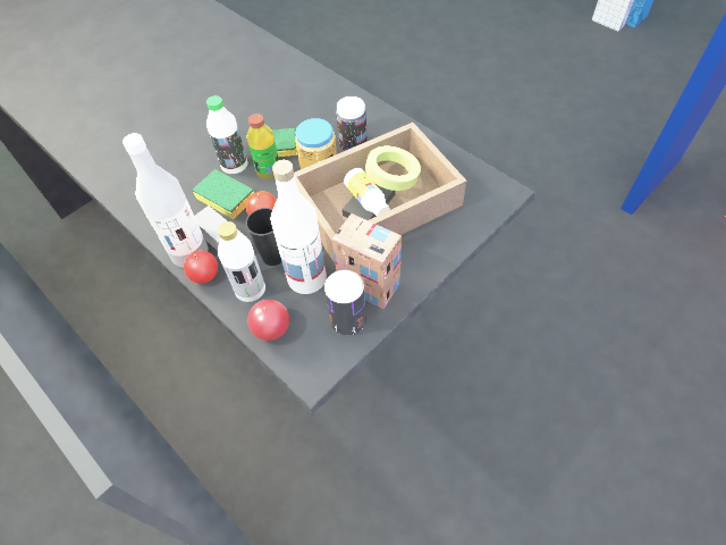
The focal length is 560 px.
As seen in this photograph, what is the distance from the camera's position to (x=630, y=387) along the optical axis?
188.3 cm

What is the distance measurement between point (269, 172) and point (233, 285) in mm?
312

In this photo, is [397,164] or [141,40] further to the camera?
[141,40]

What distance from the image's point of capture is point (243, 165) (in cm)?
123.7

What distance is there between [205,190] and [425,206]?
0.466m

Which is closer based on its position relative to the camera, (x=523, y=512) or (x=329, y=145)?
(x=329, y=145)

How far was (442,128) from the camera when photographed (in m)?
2.617

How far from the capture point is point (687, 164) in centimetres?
243.6

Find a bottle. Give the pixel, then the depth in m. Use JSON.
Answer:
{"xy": [239, 263], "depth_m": 0.953}

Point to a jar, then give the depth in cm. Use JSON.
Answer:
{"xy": [351, 122], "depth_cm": 118.3}

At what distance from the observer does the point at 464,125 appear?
2624 mm

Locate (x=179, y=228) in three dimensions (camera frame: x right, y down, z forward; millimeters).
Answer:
(-334, -80, 1012)

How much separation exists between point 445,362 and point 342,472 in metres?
0.516

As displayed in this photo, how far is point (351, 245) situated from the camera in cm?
92.7

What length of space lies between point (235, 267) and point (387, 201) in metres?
0.366

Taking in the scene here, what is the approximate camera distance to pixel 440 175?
116.5cm

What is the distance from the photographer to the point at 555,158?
2.485m

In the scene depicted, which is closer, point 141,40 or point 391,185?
point 391,185

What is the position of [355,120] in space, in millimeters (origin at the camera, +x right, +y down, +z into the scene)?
(-16, -323, 1183)
